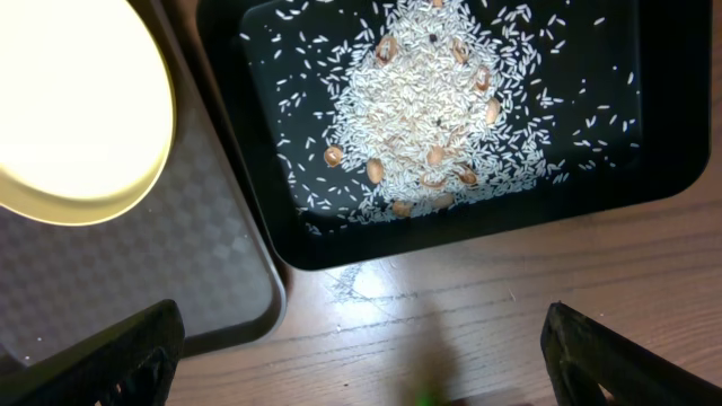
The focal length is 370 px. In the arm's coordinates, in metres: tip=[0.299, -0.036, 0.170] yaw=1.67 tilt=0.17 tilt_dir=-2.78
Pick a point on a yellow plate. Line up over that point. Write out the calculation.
Yellow plate: at (88, 106)
Spot straight below the gripper: (369, 184)
Error right in the image ≈ -0.206 m
Error up in the image ≈ 0.055 m
Image right, in the arm's axes = (cos(yaw), sin(yaw)) = (cos(1.67), sin(1.67)) = (-0.099, 0.995)
Image up, in the arm's axes = (-sin(yaw), cos(yaw)) = (-0.995, -0.099)
Move = error right × image right + error up × image up = -0.206 × (-0.099, 0.995) + 0.055 × (-0.995, -0.099) = (-0.034, -0.210) m
New position = tip + move = (0.299, -0.036) + (-0.034, -0.210) = (0.265, -0.246) m
Distance to move = √((-0.034)² + (-0.210)²) = 0.213 m
Lined up before the move (within 0.02 m)? 0.213 ≥ 0.02, so no
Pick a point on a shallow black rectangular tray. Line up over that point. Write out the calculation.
Shallow black rectangular tray: at (672, 51)
Spot straight below the gripper: (369, 184)
Error right in the image ≈ 0.178 m
Error up in the image ≈ 0.089 m
Image right, in the arm's axes = (cos(yaw), sin(yaw)) = (cos(1.67), sin(1.67)) = (-0.099, 0.995)
Image up, in the arm's axes = (-sin(yaw), cos(yaw)) = (-0.995, -0.099)
Move = error right × image right + error up × image up = 0.178 × (-0.099, 0.995) + 0.089 × (-0.995, -0.099) = (-0.106, 0.168) m
New position = tip + move = (0.299, -0.036) + (-0.106, 0.168) = (0.193, 0.132) m
Distance to move = √((-0.106)² + 0.168²) = 0.199 m
Lined up before the move (within 0.02 m)? 0.199 ≥ 0.02, so no
